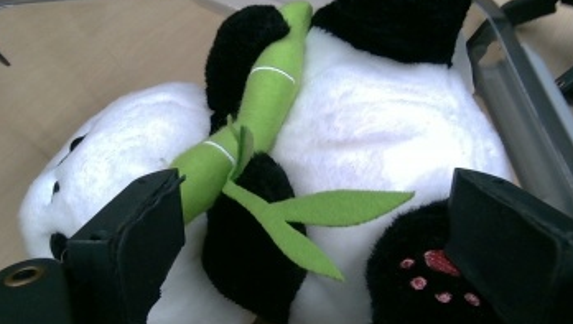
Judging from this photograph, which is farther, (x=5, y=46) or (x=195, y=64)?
(x=195, y=64)

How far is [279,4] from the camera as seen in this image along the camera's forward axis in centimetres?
16.8

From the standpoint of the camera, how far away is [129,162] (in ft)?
0.419

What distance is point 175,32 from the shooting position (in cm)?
17.1

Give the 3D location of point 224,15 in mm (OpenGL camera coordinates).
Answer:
(-29, 68, -168)

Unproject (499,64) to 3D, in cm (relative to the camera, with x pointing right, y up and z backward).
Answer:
(9.4, 4.3, -15.9)

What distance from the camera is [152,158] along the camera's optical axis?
130 mm

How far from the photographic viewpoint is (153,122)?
14.3 centimetres

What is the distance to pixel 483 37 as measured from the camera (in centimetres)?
16.4

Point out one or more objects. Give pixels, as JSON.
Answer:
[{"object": "green felt bamboo stalk", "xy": [264, 106]}, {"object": "panda", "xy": [363, 124]}]

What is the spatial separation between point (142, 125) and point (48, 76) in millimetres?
72

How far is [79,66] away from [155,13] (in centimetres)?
5.0

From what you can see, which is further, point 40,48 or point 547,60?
point 547,60

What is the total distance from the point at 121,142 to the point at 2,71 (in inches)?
2.85

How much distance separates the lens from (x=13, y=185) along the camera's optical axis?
16.7 cm

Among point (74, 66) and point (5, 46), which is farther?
point (74, 66)

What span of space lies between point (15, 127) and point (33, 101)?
1.5 centimetres

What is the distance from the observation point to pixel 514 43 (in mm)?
158
